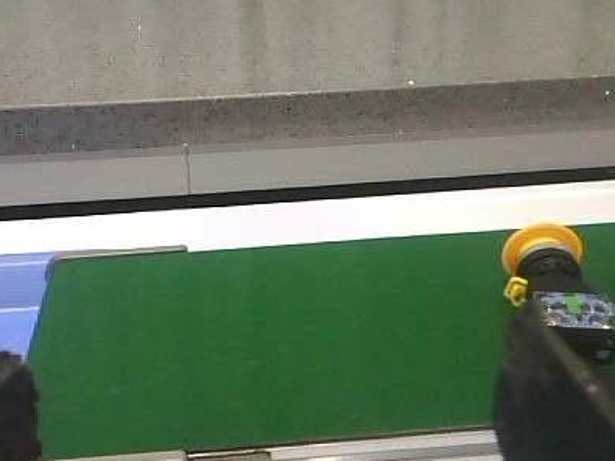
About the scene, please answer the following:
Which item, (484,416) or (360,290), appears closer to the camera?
(484,416)

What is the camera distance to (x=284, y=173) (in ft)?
2.018

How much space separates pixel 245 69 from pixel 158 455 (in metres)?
0.387

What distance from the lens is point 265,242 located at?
57.1 centimetres

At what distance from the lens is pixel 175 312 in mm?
391

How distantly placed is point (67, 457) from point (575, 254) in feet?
0.842

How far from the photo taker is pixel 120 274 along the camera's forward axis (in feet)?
1.375

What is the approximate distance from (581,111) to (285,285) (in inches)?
12.98

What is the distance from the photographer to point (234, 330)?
14.88 inches

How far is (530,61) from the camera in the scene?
2.058ft

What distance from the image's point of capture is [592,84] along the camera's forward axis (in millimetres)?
604

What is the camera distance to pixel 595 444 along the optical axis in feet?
0.297

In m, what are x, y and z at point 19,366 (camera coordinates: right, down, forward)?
(-0.040, 0.019, 0.105)

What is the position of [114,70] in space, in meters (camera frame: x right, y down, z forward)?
(-0.159, -0.131, 0.620)

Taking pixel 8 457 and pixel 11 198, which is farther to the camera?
pixel 11 198

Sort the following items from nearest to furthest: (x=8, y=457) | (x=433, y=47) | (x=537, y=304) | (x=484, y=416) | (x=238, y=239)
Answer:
(x=8, y=457)
(x=484, y=416)
(x=537, y=304)
(x=238, y=239)
(x=433, y=47)

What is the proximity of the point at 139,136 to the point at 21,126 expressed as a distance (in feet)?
0.286

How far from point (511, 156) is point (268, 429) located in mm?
392

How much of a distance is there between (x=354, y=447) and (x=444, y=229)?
0.294 meters

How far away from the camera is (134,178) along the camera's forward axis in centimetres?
60.2

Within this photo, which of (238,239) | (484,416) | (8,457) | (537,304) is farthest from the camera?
(238,239)

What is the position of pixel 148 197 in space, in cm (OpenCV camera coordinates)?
(-12.9, -2.7, 61.3)

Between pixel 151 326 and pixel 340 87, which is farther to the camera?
pixel 340 87
